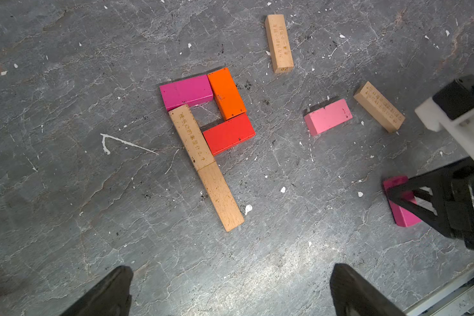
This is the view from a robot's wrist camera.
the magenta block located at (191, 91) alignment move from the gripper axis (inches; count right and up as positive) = (-2.0, +1.5)
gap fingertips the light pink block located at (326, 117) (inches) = 9.9
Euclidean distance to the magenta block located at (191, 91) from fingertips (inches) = 8.6
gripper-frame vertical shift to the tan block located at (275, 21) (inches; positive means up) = +4.5
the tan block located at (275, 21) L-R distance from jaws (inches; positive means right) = +2.3
